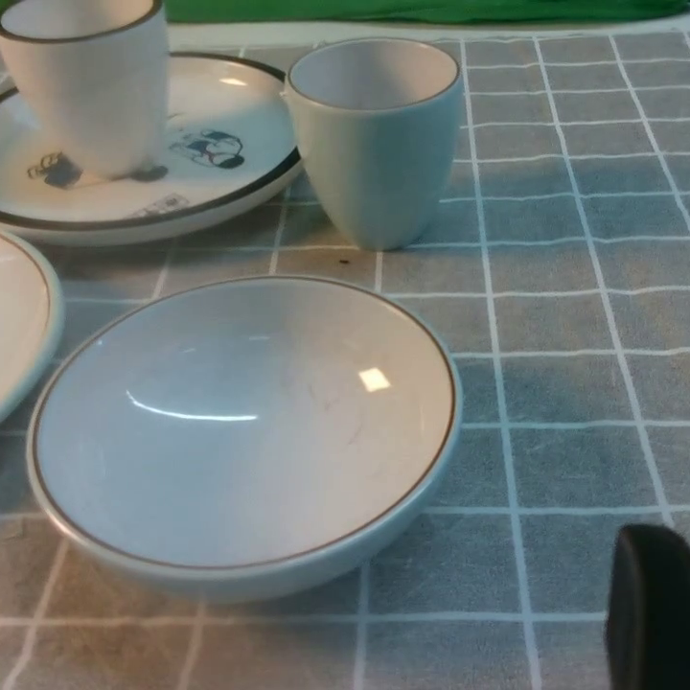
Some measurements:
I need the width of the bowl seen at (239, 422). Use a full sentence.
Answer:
The width across the bowl seen at (239, 422) works out to 0.124 meters.
